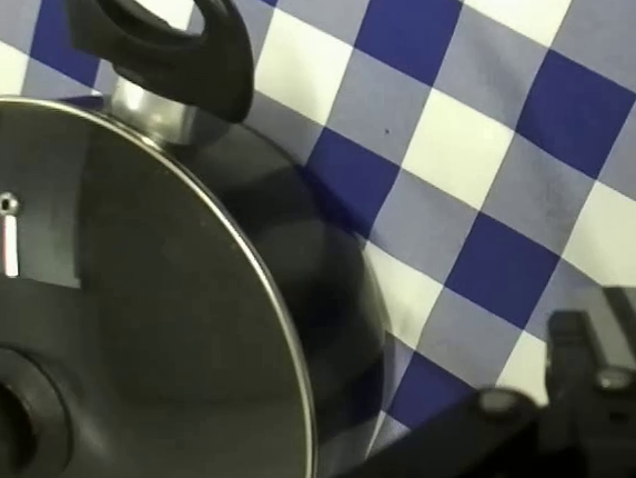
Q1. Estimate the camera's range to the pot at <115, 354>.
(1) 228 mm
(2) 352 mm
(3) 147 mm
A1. 2

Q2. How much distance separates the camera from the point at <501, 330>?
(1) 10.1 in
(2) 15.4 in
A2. 2

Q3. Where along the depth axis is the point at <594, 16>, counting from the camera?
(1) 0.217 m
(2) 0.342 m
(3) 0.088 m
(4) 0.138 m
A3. 2

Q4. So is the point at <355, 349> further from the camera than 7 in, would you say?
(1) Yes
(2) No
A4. 1

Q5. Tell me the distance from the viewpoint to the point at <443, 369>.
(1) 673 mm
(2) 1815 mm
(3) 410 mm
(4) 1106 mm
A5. 3

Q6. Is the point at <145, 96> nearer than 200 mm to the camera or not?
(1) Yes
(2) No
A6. 2

